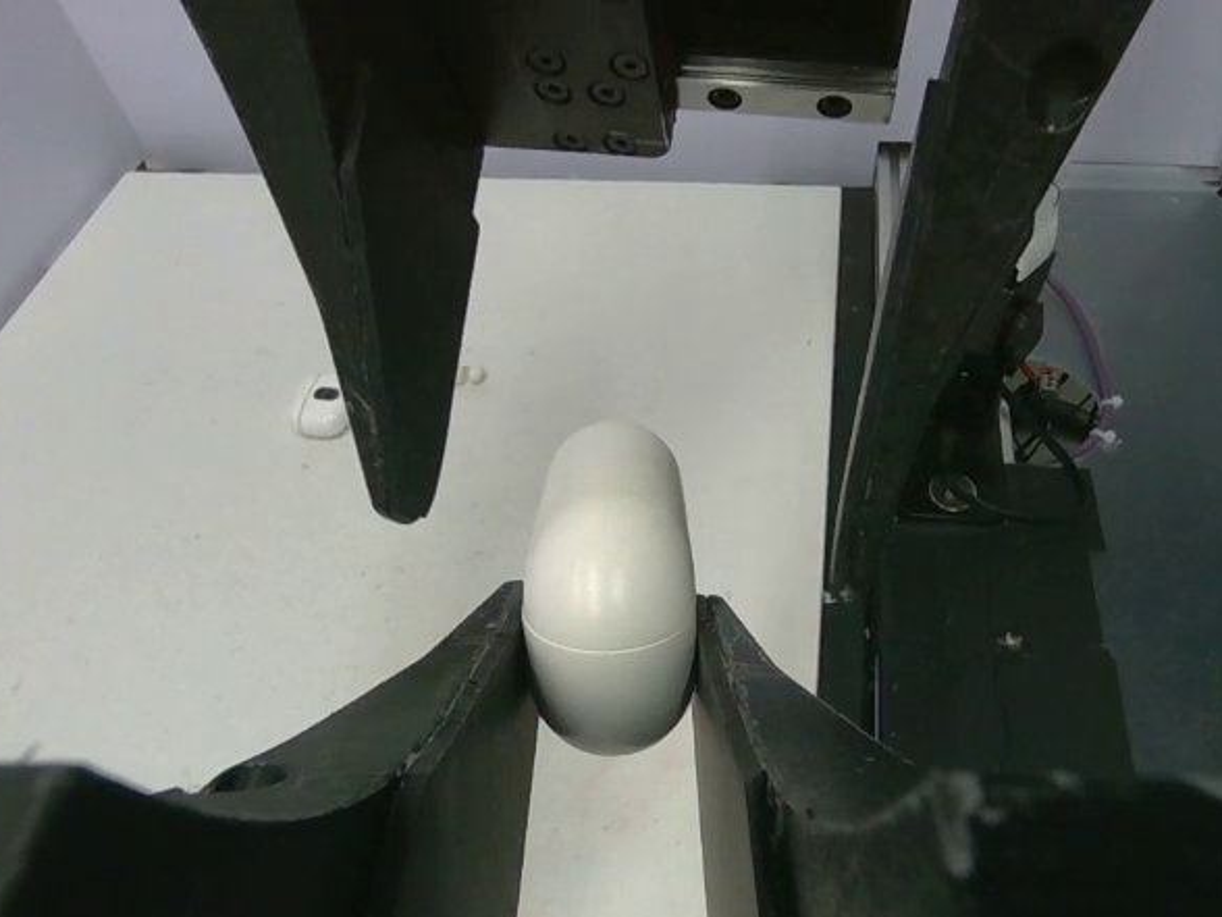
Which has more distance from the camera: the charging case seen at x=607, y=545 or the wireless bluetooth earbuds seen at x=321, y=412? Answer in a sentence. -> In this photo, of the wireless bluetooth earbuds seen at x=321, y=412 and the charging case seen at x=607, y=545, the more distant one is the wireless bluetooth earbuds.
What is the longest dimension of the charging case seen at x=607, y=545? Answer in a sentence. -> In the real world, the longest dimension of the charging case seen at x=607, y=545 is about 5.2 centimetres.
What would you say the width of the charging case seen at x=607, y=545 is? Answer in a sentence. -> A grasp on the charging case seen at x=607, y=545 requires a jaw opening of about 2.3 centimetres.
